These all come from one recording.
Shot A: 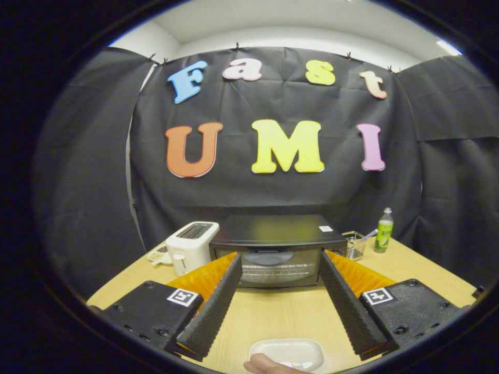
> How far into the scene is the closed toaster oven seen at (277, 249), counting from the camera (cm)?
34.2
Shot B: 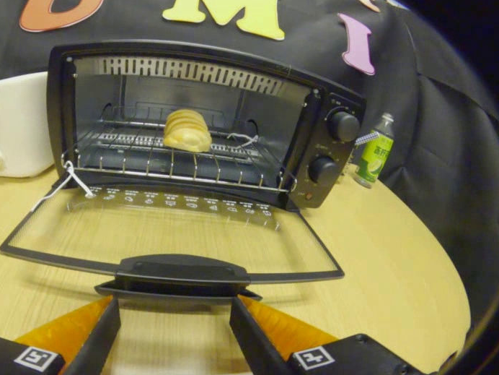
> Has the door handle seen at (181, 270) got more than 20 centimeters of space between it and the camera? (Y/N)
N
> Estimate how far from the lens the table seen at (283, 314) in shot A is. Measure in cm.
28.1
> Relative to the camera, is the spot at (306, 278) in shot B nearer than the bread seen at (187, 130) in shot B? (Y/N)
Y
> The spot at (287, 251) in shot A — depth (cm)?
34.2
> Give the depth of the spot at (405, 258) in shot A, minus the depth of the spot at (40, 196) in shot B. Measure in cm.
17.9
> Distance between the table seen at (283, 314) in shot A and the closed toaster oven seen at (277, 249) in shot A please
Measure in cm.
19.6
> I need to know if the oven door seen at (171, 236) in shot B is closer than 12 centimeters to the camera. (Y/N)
N
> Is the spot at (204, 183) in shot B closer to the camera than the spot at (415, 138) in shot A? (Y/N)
Y
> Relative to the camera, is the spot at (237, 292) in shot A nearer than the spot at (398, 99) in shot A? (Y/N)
Y
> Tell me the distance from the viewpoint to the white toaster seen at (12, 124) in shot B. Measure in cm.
15.4
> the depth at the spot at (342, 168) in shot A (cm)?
74.3
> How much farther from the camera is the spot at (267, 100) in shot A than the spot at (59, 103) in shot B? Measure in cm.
68.4
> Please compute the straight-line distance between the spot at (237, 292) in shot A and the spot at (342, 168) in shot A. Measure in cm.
76.2
